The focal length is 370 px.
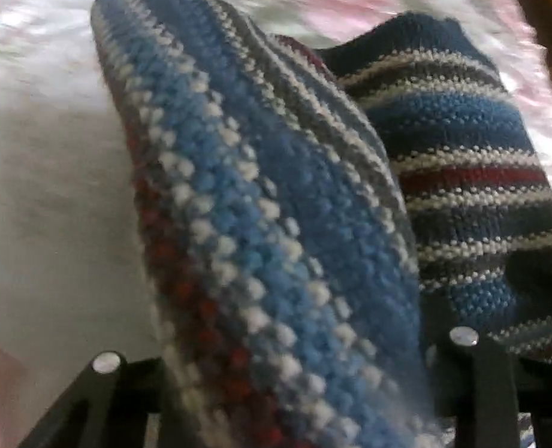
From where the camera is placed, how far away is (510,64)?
1.782 ft

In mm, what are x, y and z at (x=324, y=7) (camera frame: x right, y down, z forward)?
(45, -227, 338)

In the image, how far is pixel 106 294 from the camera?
178 millimetres

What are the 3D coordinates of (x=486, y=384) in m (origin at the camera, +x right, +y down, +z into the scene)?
(0.042, 0.035, 0.062)

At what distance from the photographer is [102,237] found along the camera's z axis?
0.604ft

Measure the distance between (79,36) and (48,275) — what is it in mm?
153

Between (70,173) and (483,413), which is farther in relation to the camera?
(70,173)

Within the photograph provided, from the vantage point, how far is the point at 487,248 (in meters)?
0.13

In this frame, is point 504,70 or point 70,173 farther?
point 504,70

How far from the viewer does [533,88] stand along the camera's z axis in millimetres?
594

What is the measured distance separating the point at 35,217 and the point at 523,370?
0.21m

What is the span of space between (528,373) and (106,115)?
234 millimetres

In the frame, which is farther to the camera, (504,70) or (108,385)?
(504,70)

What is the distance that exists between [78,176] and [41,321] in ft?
0.26

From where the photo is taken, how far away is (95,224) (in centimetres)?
18.3

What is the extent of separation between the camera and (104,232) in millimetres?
186

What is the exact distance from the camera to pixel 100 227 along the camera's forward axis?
184mm
